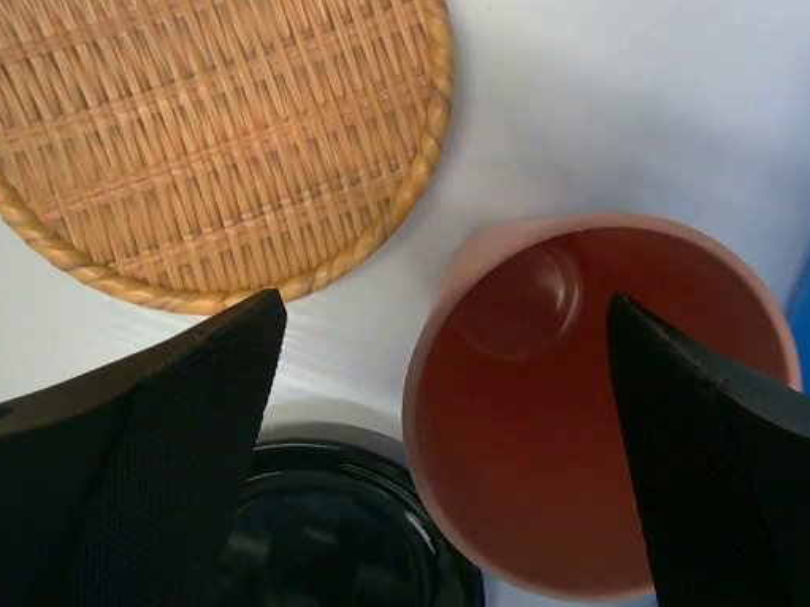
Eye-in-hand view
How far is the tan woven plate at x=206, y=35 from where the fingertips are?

14.4 cm

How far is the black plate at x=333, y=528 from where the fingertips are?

15.5 cm

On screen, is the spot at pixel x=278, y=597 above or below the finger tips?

below

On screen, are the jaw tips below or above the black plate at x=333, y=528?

above

